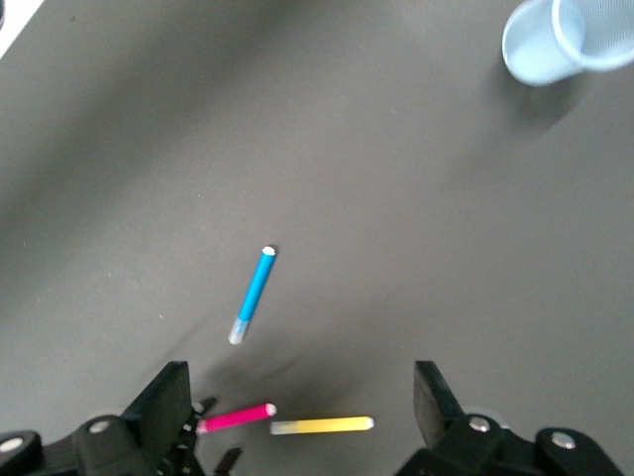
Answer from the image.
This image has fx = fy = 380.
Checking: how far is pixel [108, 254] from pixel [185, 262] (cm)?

9.9 centimeters

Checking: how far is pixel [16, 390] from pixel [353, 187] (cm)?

53.6 centimeters

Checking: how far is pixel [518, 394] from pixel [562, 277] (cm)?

15.9 centimeters

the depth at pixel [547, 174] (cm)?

42.1 centimeters

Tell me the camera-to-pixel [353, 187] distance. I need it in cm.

43.7 centimeters

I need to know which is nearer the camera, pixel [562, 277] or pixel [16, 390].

pixel [562, 277]

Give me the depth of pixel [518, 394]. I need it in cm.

48.1 centimeters

